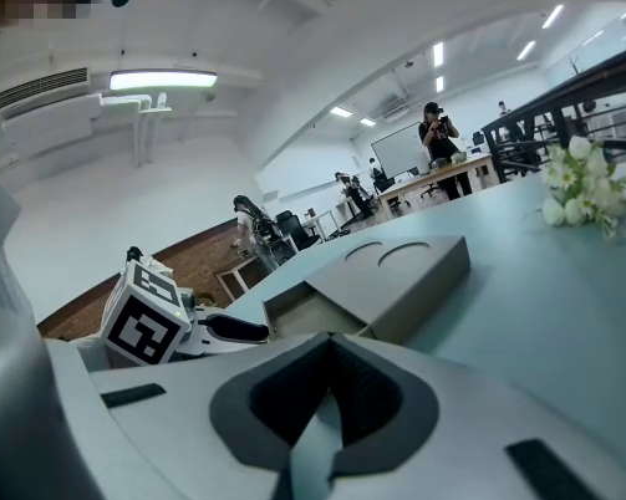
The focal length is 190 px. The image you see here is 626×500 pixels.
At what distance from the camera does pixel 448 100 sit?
12.201 ft

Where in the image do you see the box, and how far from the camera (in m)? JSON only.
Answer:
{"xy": [396, 271], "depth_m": 0.226}

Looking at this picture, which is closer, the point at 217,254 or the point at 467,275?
the point at 467,275

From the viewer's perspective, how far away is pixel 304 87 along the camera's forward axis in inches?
86.41

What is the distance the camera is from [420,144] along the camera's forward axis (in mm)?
3163

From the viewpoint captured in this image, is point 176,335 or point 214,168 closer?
point 176,335

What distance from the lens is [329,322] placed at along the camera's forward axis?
10.58 inches

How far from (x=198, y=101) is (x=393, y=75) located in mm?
4645

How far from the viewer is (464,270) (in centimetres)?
21.1

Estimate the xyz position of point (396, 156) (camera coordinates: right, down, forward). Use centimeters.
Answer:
(173.8, -199.0, 348.0)

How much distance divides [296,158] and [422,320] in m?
4.89

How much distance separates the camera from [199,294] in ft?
8.36

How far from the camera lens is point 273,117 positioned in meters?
2.70

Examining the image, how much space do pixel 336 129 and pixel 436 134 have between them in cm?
410.5

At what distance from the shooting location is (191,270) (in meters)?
2.61

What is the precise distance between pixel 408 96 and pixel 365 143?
2.06 metres

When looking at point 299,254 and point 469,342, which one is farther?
point 299,254

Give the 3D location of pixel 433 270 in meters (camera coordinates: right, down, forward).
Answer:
(0.137, 0.024, 0.189)
